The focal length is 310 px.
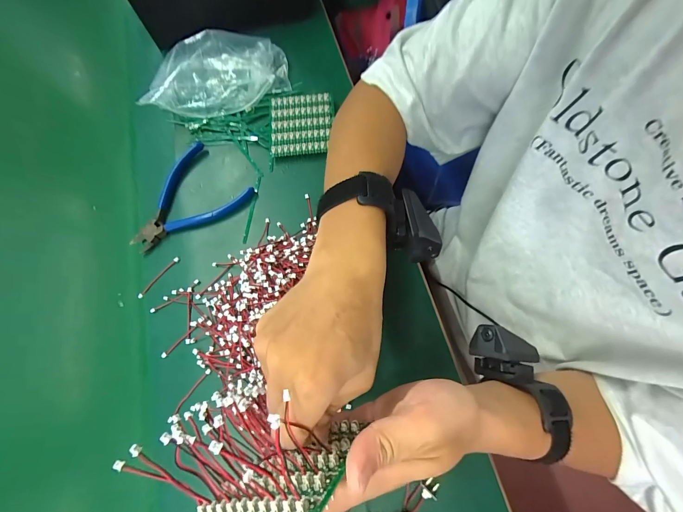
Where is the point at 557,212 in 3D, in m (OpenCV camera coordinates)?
(0.182, -0.036, 0.259)

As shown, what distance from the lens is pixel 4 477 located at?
69.5 cm

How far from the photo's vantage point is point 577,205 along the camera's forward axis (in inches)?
9.45

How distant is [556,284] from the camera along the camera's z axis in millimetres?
286

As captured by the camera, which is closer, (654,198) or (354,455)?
(354,455)

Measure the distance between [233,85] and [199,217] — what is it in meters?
0.184

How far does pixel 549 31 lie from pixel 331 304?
9.22 inches

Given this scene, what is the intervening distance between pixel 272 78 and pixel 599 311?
423 mm

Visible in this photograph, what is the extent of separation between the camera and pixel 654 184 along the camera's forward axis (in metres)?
0.182

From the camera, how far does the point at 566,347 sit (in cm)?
33.4

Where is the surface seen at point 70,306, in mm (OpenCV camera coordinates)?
(-757, 141, 861)

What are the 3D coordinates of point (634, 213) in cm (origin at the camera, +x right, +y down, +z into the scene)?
(18.7, -2.7, 19.7)

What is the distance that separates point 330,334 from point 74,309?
1022 mm

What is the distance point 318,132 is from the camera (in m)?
0.383

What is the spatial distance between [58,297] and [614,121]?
116.4cm

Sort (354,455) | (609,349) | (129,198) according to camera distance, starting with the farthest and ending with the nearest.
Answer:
(129,198) > (609,349) > (354,455)

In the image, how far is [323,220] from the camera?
23.8cm

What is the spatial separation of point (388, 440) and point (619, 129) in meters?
0.235

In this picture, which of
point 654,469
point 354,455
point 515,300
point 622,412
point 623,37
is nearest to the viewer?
point 354,455

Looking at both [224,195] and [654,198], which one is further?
[224,195]

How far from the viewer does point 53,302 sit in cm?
83.7

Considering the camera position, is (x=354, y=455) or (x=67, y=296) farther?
(x=67, y=296)

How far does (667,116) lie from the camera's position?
172 mm
